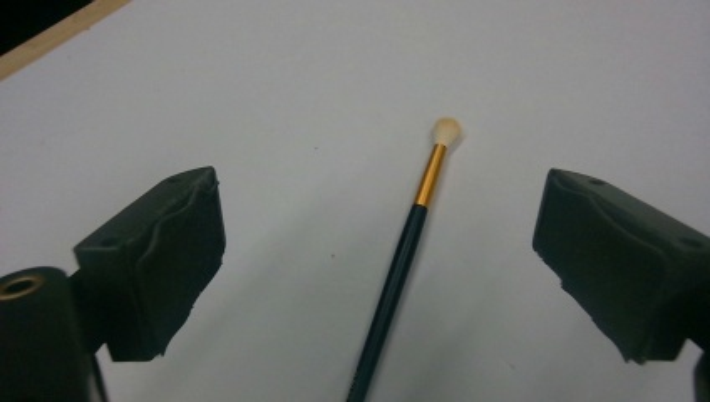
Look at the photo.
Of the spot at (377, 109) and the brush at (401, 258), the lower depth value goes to the brush at (401, 258).
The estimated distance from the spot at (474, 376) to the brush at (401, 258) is 5cm.
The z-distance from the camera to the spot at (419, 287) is 15cm.
